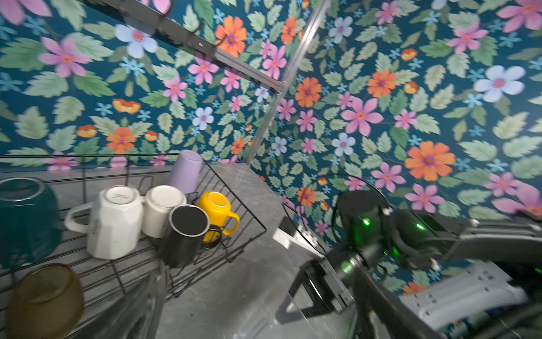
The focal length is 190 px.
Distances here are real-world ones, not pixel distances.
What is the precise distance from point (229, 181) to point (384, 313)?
74.6cm

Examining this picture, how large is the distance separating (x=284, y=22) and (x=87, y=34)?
1.996ft

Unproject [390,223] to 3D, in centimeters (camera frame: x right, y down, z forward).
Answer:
(19.5, 7.3, 28.2)

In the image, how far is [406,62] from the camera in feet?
2.08

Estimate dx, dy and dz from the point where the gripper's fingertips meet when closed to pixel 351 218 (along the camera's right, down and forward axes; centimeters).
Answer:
(13.4, 1.3, 18.0)

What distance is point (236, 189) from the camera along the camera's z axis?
30.32 inches

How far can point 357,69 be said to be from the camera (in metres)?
0.72

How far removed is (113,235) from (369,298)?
38.9 centimetres

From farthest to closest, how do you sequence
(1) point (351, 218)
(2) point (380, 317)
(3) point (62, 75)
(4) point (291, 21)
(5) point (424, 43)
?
(4) point (291, 21), (5) point (424, 43), (3) point (62, 75), (1) point (351, 218), (2) point (380, 317)

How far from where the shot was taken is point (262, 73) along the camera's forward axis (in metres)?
0.75

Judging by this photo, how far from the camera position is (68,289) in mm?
239

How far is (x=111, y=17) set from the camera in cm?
40.5

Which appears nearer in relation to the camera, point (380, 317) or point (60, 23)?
point (380, 317)

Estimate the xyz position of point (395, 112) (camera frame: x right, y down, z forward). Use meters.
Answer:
(0.477, -0.195, 0.660)

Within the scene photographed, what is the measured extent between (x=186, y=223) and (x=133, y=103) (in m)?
0.38

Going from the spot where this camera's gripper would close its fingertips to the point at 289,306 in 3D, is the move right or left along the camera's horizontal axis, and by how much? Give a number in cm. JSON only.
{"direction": "right", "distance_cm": 4.7}

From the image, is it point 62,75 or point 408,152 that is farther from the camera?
point 408,152

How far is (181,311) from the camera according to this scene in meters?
0.36

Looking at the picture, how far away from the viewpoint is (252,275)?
1.626ft

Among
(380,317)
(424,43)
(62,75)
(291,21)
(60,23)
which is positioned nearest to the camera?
(380,317)

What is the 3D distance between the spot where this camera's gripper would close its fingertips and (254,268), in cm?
46.5

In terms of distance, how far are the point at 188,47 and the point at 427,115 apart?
77.0cm

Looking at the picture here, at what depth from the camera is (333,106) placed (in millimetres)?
785

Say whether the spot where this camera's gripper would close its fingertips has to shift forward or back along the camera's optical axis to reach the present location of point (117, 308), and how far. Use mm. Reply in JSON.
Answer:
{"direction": "back", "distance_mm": 28}

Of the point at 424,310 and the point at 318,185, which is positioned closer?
the point at 424,310

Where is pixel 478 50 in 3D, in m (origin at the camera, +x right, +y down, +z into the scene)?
(0.621, -0.322, 0.536)

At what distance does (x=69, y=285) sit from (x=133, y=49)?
47.5cm
